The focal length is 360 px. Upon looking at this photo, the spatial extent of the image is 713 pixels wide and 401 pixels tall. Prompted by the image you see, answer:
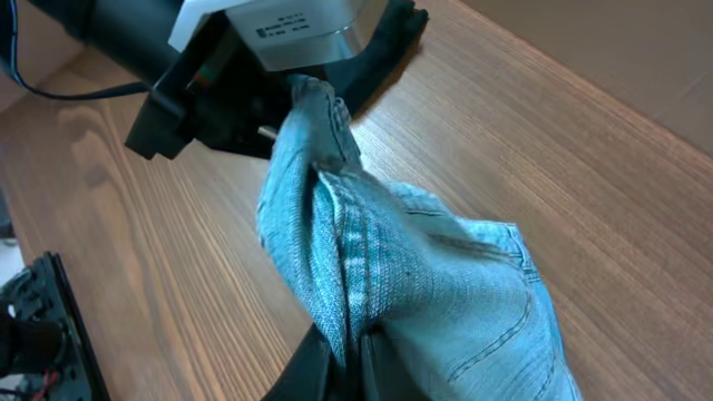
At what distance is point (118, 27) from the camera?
0.14 m

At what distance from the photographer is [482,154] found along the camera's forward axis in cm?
46.5

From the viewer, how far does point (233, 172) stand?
532 mm

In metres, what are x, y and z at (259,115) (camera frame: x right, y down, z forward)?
(-0.040, -0.036, 0.155)

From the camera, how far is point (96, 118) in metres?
0.63

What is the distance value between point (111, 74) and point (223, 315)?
52.2cm

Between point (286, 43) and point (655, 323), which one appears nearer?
point (286, 43)

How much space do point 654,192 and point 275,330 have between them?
467mm

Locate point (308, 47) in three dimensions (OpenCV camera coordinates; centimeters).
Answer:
(-1.6, -5.2, 12.5)

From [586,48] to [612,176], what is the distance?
0.592 ft

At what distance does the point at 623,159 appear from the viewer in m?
0.43

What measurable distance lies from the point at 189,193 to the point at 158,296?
15.0cm

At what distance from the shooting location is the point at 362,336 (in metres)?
0.08

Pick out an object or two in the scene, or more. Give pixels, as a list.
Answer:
- jeans (423,291)

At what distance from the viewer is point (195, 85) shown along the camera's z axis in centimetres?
13.0

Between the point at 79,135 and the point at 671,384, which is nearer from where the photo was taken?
the point at 671,384

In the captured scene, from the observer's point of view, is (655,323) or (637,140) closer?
(655,323)

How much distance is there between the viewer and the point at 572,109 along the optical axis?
1.514 feet
